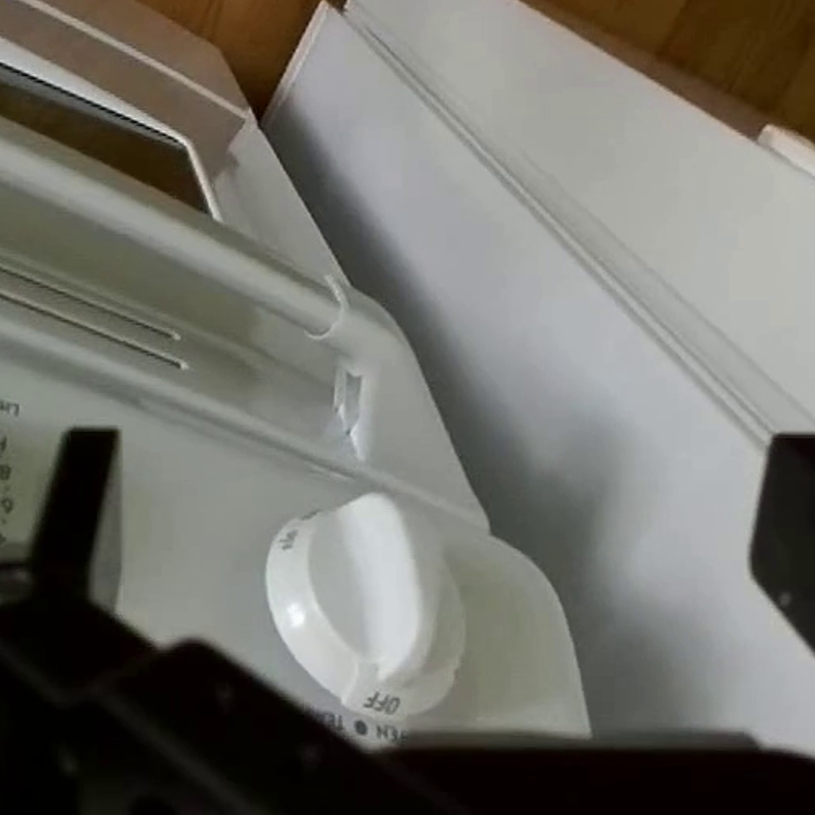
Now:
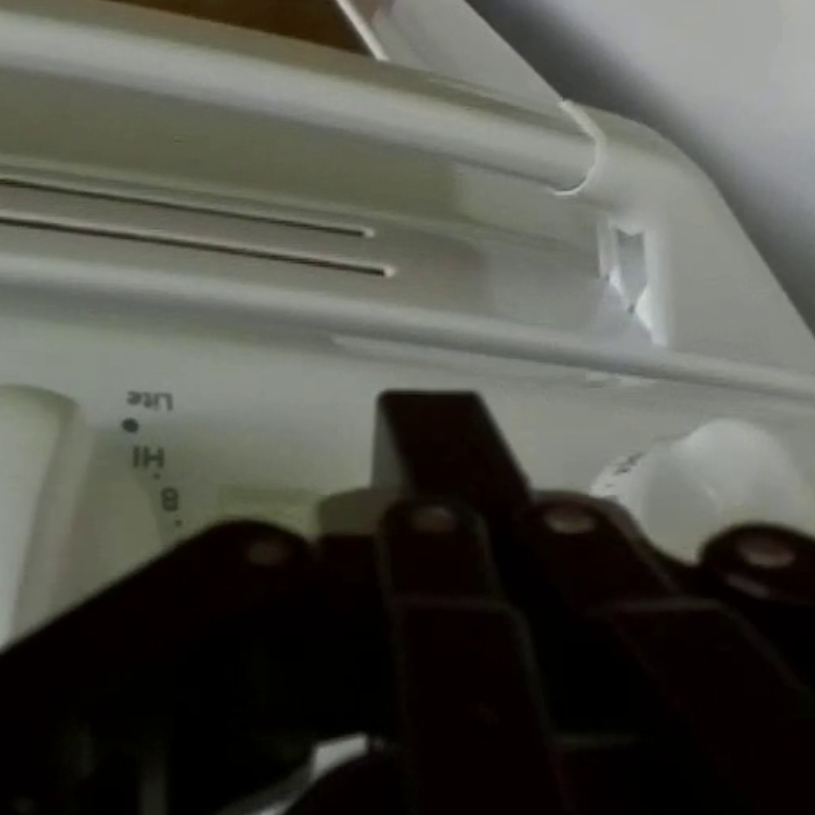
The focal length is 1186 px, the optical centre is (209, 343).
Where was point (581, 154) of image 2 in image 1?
[332, 313]
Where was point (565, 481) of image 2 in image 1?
[269, 523]
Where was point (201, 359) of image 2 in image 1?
[43, 389]
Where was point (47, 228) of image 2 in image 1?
out of view
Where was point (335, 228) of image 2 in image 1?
[152, 328]
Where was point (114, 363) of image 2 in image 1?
out of view
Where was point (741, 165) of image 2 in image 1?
[469, 361]
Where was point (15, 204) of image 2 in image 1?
out of view
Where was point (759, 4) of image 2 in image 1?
[505, 243]
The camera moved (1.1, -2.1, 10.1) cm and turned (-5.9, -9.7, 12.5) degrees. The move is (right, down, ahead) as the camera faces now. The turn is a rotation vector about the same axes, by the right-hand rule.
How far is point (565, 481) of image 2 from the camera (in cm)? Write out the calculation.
In image 1: (269, 523)
Lens distortion: small
Corrected for the turn = (269, 523) rotated by (5.9, 9.7, -12.5) degrees = (496, 364)
Shift in y = 364 - 481 = -117 px
Pixels from centre = 364 - 343 = 21 px
Depth = (focal length * move down - pixels from centre * move ahead) / shift = (1186 * (-2.1) - 21 * 10.1) / (-117) = (-2490.6 - 212.1) / (-117) = -2702.7 / (-117) = 23.1 cm
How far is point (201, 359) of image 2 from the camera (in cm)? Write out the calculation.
In image 1: (43, 389)
Lens distortion: small
Corrected for the turn = (43, 389) rotated by (5.9, 9.7, -12.5) degrees = (244, 280)
Shift in y = 280 - 359 = -79 px
Pixels from centre = 280 - 343 = -63 px
Depth = (focal length * move down - pixels from centre * move ahead) / shift = (1186 * (-2.1) - (-63) * 10.1) / (-79) = (-2490.6 - (-636.3)) / (-79) = -1854.3 / (-79) = 23.5 cm
